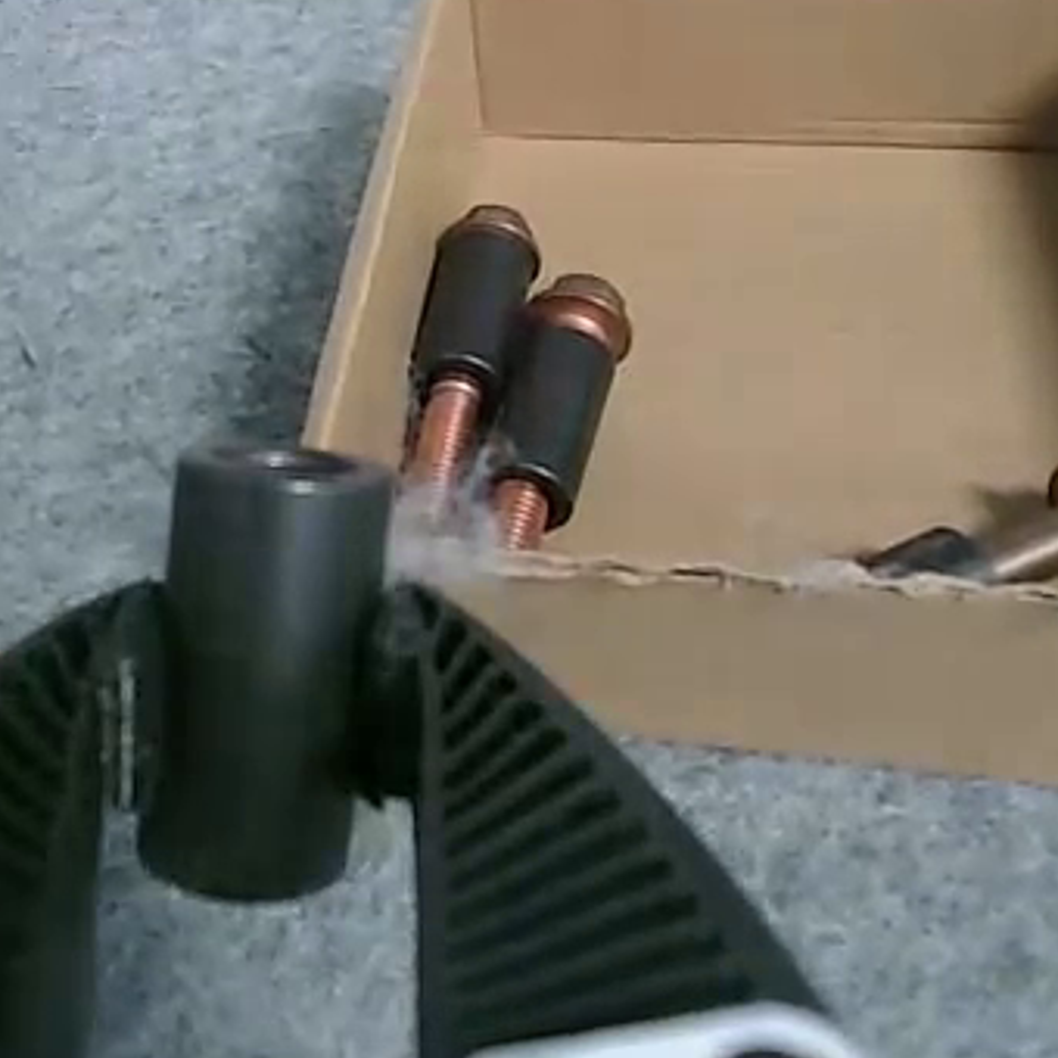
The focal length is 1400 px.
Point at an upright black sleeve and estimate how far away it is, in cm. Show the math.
Position in the image: (262, 698)
Opposite edges: (232, 901), (284, 450)
Apparent size = sqrt((284 - 232)**2 + (901 - 450)**2) = 454 px
Actual size ~ 3.8 cm
Distance from the camera = focal length * actual size / apparent size = 1400 * 3.8 / 454 = 11.7 cm
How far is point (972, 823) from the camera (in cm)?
19.9
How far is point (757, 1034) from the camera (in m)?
0.073
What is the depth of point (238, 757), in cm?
11.7
